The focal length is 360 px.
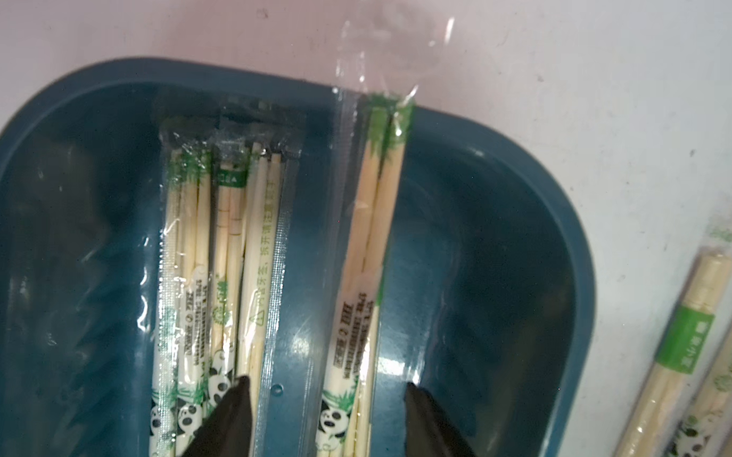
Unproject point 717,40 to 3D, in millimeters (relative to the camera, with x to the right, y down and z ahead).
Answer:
(133, -68, 150)

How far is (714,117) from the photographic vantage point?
0.513 feet

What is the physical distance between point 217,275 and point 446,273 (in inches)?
3.81

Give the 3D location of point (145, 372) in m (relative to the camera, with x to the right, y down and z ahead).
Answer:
(-0.103, 0.063, 0.159)

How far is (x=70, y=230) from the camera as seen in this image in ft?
0.364

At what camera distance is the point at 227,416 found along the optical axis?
0.084m

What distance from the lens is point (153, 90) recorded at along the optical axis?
0.085m

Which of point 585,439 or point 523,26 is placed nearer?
point 523,26

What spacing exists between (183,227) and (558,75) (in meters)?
0.160

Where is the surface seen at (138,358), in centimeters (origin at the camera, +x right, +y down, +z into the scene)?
(-10.6, 5.6, 15.6)

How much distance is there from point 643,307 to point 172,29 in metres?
0.227

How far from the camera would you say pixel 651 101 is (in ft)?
0.501

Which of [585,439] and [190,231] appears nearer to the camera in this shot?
[190,231]

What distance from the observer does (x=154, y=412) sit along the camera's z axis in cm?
15.3

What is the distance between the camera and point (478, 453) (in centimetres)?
13.8

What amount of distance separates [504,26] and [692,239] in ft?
0.375

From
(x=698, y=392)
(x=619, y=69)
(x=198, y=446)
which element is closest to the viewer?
(x=198, y=446)

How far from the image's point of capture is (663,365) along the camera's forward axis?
17.7cm

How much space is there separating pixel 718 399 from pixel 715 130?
0.111m

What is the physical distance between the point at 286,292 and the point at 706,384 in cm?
18.9

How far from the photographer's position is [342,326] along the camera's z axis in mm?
111

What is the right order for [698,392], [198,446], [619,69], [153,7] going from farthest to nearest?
[698,392] → [619,69] → [153,7] → [198,446]

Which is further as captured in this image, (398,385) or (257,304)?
(398,385)
